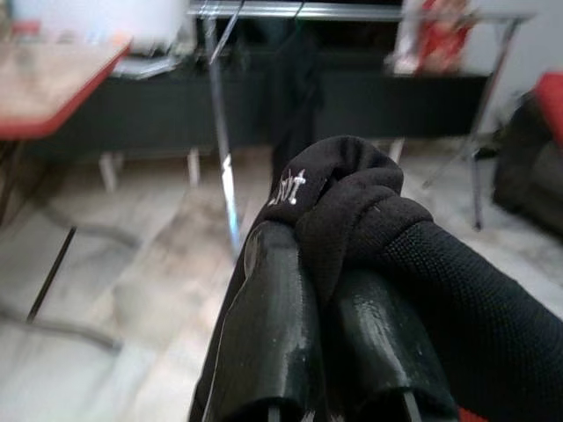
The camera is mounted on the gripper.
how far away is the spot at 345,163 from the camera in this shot about 10.6 cm
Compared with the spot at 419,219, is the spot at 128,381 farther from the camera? yes
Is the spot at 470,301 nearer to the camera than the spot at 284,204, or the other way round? the spot at 470,301
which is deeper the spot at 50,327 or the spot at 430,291 the spot at 50,327
